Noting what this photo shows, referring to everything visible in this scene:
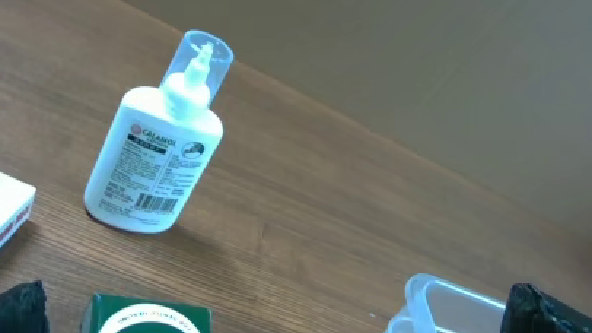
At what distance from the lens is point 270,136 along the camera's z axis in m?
0.505

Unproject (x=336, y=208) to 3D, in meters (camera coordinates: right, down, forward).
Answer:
(0.039, 0.040, 0.470)

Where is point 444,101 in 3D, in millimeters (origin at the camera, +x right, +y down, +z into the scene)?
(199, -88, 641)

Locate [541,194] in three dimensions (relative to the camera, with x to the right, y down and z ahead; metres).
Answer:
(0.373, 0.042, 0.735)

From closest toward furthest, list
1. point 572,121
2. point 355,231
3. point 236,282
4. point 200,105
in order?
point 200,105
point 236,282
point 355,231
point 572,121

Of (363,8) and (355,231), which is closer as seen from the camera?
(355,231)

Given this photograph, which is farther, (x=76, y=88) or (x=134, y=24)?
(x=134, y=24)

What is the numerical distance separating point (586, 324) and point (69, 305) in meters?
0.252

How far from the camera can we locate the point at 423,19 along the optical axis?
575 mm

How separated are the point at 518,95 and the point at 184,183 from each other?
0.509 metres

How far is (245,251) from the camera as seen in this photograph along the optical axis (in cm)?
35.9

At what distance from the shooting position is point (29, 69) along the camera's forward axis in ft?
1.247

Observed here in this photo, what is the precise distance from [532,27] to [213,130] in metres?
0.476

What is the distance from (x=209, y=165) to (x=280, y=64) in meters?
0.244

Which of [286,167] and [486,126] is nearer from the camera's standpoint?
[286,167]

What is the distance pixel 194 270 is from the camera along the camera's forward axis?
32.1 centimetres

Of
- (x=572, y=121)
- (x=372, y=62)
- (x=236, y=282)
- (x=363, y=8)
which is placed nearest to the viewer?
(x=236, y=282)

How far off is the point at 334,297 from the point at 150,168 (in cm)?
17.9

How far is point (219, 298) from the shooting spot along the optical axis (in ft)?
1.032

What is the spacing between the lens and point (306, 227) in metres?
0.422

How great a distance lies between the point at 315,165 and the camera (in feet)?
1.674

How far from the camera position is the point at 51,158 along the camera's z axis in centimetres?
32.4

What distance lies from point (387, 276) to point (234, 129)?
20.3cm
